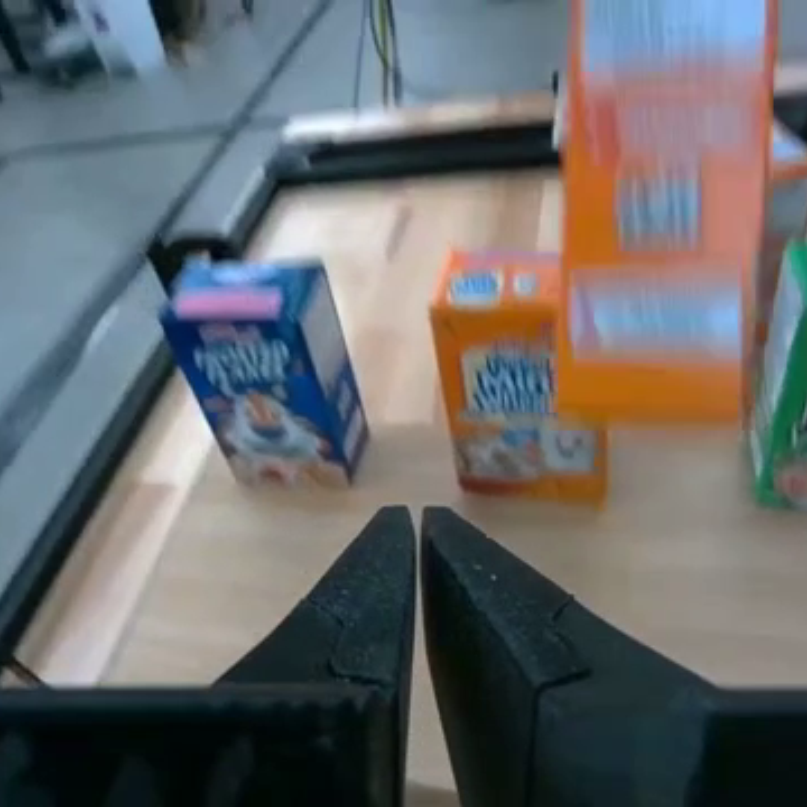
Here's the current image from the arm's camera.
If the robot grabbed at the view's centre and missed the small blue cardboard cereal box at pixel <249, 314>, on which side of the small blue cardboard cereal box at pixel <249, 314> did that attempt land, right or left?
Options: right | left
right
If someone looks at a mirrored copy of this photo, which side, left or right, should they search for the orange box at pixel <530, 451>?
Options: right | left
left
